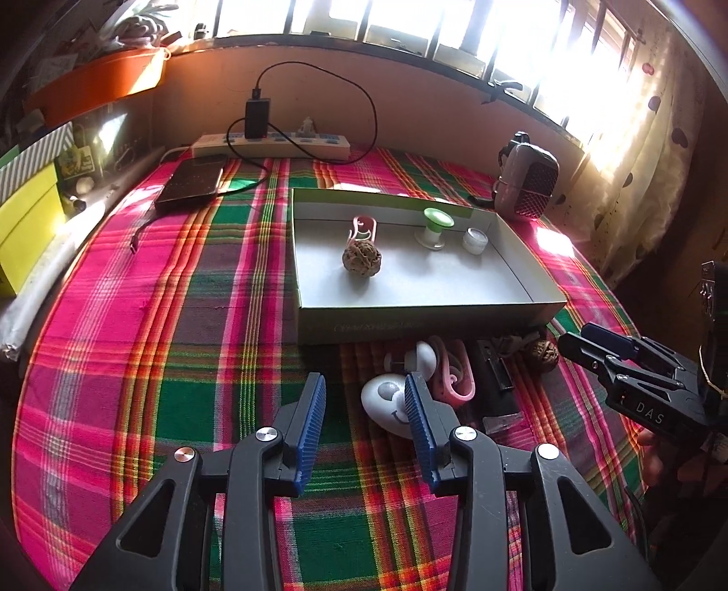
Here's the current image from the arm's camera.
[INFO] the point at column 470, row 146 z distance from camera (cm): 52.9
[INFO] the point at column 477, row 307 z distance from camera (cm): 18.0
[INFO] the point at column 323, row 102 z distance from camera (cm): 42.2
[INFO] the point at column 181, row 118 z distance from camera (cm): 36.3
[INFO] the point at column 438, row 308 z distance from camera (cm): 17.0
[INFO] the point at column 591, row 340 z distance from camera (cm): 18.3
